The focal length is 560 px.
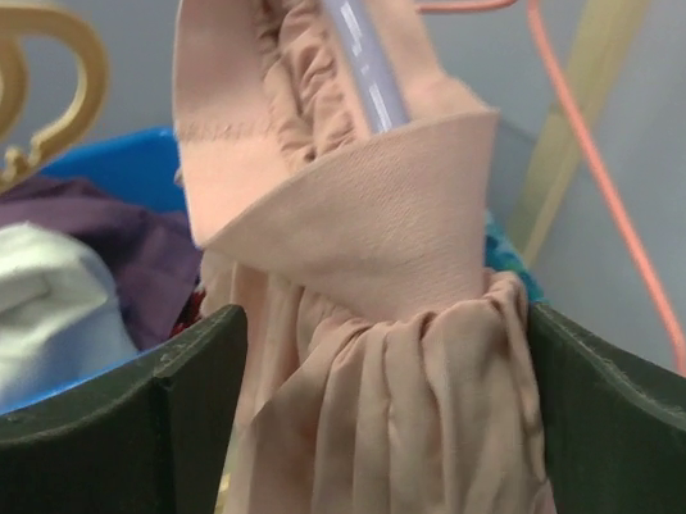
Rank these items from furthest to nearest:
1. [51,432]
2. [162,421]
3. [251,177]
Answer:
[251,177]
[162,421]
[51,432]

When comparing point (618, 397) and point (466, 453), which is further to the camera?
point (466, 453)

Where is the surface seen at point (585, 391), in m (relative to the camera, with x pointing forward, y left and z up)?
(0.099, -0.045, -0.025)

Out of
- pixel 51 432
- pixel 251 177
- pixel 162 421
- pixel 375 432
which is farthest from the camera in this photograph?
pixel 251 177

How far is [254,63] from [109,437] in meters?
0.201

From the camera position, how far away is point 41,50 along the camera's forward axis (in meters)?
0.702

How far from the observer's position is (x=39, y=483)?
2.51 inches

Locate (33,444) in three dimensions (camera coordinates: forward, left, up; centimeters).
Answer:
(6.3, 3.3, -2.0)

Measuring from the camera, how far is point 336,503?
0.130 m

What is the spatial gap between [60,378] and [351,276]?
1.429 ft

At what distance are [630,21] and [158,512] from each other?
0.810 ft

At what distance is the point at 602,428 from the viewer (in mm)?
91

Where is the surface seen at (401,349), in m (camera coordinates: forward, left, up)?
(0.121, -0.013, -0.020)

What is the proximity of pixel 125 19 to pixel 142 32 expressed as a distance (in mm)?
29

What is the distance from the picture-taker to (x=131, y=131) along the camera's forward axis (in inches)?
33.15

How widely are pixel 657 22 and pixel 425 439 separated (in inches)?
10.35

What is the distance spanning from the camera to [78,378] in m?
0.502

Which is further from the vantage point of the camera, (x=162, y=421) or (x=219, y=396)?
(x=219, y=396)

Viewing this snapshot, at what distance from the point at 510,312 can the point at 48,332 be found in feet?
1.452

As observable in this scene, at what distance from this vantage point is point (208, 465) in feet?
0.389

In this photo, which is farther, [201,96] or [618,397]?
[201,96]

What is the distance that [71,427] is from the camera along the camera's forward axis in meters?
0.073

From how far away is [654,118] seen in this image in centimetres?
29.8
